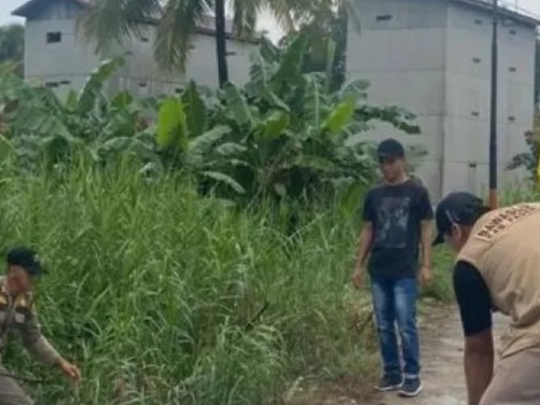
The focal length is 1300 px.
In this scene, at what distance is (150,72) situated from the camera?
129 ft

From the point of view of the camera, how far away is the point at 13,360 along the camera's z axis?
342 inches

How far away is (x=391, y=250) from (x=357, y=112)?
29.0 ft

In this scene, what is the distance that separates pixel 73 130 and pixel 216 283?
660 cm

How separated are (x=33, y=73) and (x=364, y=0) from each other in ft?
37.5

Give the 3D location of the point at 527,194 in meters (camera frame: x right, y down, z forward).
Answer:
(4.50, -0.14, 22.67)

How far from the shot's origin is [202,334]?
9421mm

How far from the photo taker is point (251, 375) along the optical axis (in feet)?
29.8

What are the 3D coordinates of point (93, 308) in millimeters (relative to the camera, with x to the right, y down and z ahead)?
(-1248, 749, 9148)

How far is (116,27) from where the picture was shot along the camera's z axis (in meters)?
29.6

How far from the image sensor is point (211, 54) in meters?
41.3

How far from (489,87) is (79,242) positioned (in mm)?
29625

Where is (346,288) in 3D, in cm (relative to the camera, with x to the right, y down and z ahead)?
(66, 74, 1121)

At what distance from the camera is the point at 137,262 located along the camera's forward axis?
967cm

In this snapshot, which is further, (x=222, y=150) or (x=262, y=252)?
(x=222, y=150)

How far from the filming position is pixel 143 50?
39.4 meters

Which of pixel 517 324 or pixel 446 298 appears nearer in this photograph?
pixel 517 324

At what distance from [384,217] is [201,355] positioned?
165 cm

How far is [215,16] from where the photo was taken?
30485 millimetres

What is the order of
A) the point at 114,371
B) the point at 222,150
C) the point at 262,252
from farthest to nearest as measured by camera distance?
the point at 222,150 → the point at 262,252 → the point at 114,371

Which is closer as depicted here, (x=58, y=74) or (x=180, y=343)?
(x=180, y=343)

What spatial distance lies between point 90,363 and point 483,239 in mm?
4175

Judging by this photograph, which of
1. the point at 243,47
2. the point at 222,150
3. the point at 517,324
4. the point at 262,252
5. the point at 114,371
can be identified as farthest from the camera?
the point at 243,47
